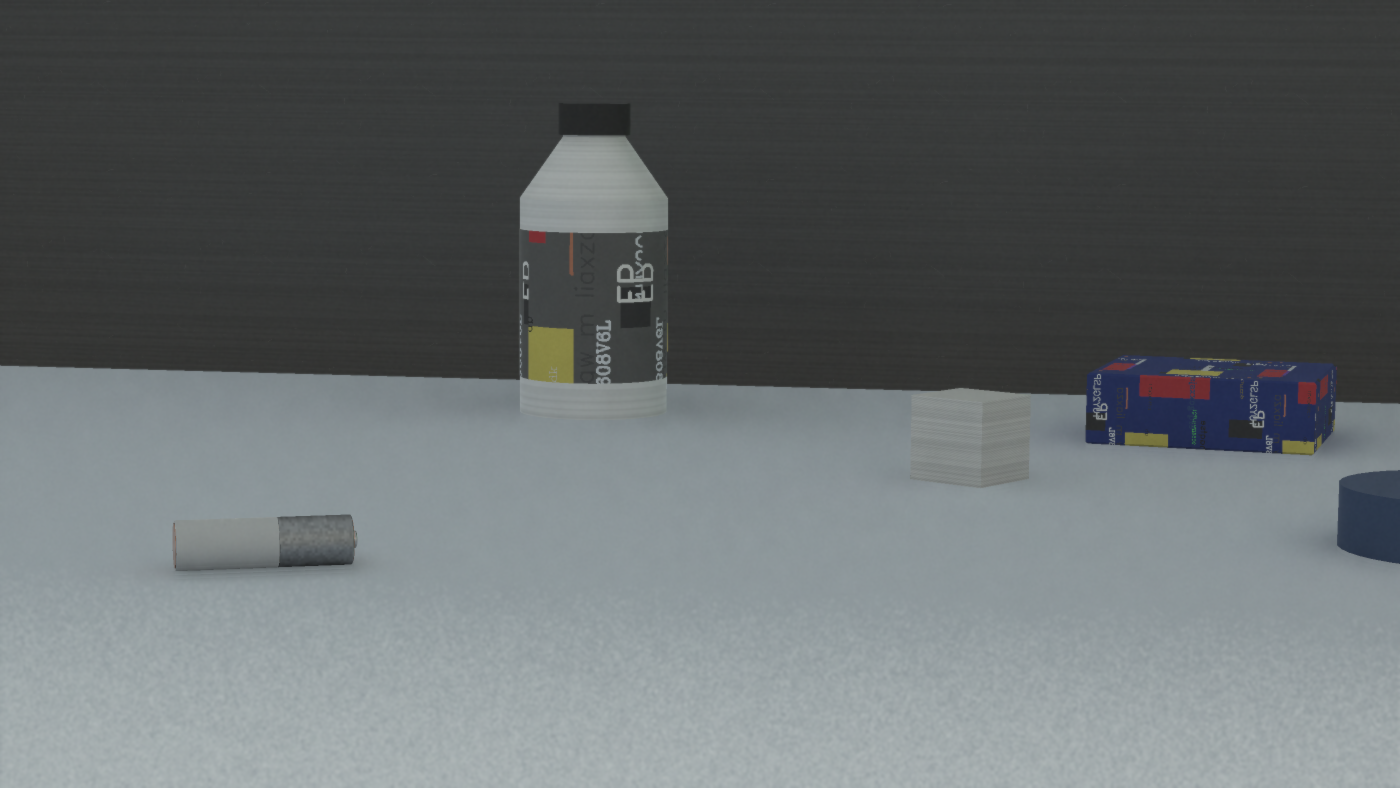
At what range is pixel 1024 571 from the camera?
29.71 inches

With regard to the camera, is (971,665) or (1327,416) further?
(1327,416)

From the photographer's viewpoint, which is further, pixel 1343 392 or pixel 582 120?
pixel 1343 392

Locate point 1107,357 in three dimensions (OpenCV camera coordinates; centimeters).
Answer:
(20.4, -1.8, 132.4)

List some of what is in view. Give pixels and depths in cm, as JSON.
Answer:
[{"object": "bottle", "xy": [593, 275], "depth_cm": 107.8}, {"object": "box", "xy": [1211, 404], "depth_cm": 100.8}]

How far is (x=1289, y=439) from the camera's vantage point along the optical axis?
1000 mm

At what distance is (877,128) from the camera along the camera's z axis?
1.33 meters

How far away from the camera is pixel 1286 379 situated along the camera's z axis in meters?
1.00

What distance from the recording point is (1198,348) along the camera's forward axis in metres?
1.32

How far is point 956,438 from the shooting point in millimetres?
915

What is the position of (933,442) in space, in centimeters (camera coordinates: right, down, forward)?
(8.1, 1.7, 92.1)

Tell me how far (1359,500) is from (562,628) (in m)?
0.26

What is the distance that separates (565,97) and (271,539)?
64.3cm

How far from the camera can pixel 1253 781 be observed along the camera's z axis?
52.8cm

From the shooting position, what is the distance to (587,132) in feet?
3.57

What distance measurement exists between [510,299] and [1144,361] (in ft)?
1.36

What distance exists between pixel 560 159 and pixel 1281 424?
1.020 ft
